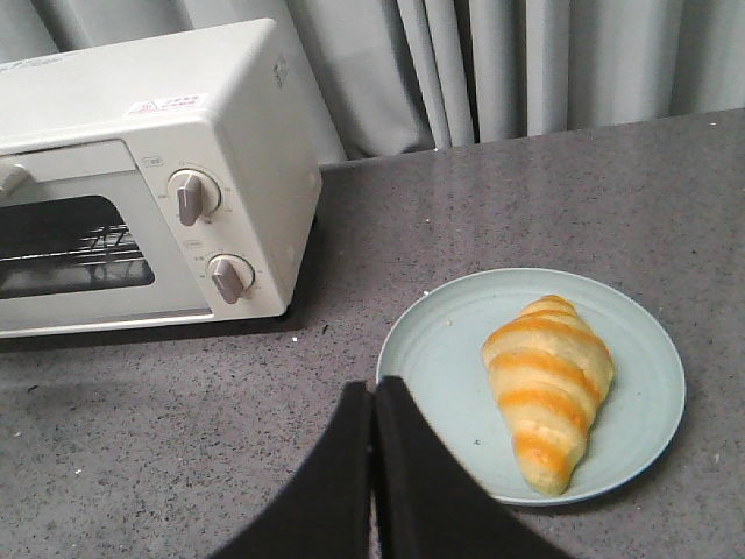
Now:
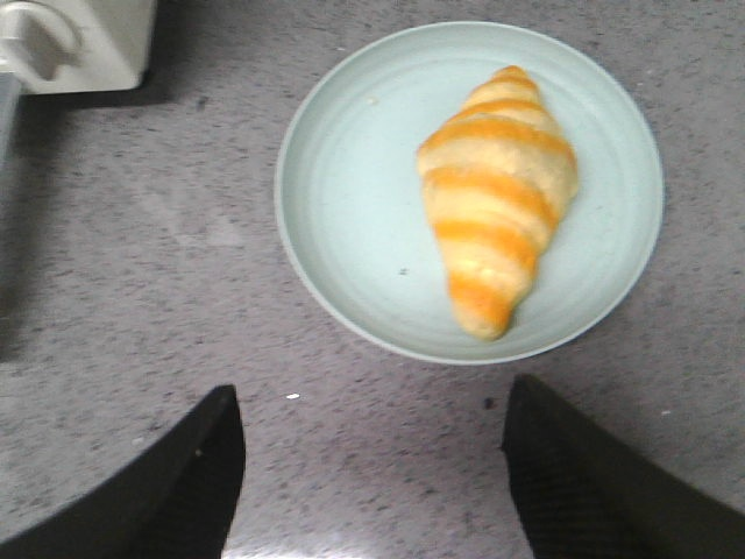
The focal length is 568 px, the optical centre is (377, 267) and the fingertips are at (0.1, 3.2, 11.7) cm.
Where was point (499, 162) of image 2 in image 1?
[543, 345]
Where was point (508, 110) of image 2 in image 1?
[548, 315]
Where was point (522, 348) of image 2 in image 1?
[581, 495]
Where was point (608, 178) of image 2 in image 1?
[642, 371]
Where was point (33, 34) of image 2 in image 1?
[228, 273]
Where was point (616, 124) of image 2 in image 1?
[641, 331]
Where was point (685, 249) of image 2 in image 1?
[723, 426]
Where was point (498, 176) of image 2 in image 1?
[543, 355]
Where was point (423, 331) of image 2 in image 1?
[496, 488]
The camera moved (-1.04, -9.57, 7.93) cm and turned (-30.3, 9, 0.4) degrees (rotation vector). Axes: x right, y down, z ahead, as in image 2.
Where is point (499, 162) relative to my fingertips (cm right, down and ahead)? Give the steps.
In image 1: (543, 345)
Lens distortion: small
With the camera's turn undone = (543, 345) rotated by (30.3, -9, -0.4) degrees = (455, 33)
Parallax in y = 33 - 162 = -129 px
Pixels from centre = 33 - 267 = -234 px
Depth = (focal length · move down - pixels from centre · move ahead) / parallax = (568 · (-9.57) - (-234) · 7.93) / (-129) = (-5435.76 - (-1855.62)) / (-129) = -3580.14 / (-129) = 27.8 cm
Right of the camera = (x - centre x) · depth / focal length = (499 - 377) · 27.8 / 568 = 6.0 cm
Down from the camera = (y - centre y) · depth / focal length = (162 - 267) · 27.8 / 568 = -5.1 cm
Offset = (right, down, depth) - fingertips = (6.0, -5.1, 27.8) - (0.1, 3.2, 11.7) = (5.9, -8.3, 16.1) cm
Is that point where the fingertips would close? no
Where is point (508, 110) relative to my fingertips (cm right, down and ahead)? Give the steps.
In image 1: (548, 315)
Lens distortion: small
With the camera's turn undone = (548, 315) rotated by (30.3, -9, -0.4) degrees = (464, -1)
Parallax in y = -1 - 110 = -111 px
Pixels from centre = -1 - 267 = -268 px
Depth = (focal length · move down - pixels from centre · move ahead) / parallax = (568 · (-9.57) - (-268) · 7.93) / (-111) = (-5435.76 - (-2125.24)) / (-111) = -3310.52 / (-111) = 29.8 cm
Right of the camera = (x - centre x) · depth / focal length = (508 - 377) · 29.8 / 568 = 6.9 cm
Down from the camera = (y - centre y) · depth / focal length = (110 - 267) · 29.8 / 568 = -8.2 cm
Offset = (right, down, depth) - fingertips = (6.9, -8.2, 29.8) - (0.1, 3.2, 11.7) = (6.8, -11.4, 18.1) cm
Is that point where the fingertips would close? no
